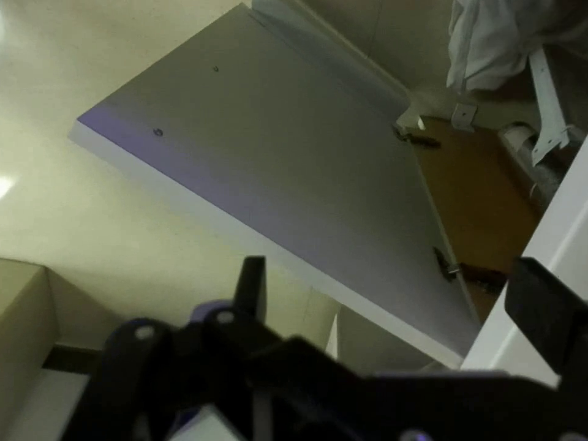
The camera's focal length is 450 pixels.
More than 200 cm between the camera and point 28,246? No
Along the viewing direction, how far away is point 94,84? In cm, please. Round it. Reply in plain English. Maybe 117 cm.
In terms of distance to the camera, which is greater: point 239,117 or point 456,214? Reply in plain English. Point 456,214 is deeper.
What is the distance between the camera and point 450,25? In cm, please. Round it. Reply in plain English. That's 102 cm.
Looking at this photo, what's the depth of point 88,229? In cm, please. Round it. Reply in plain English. Maybe 144 cm.
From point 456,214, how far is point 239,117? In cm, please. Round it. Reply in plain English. Just about 44 cm.
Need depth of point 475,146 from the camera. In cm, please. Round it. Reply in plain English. I'd estimate 112 cm.
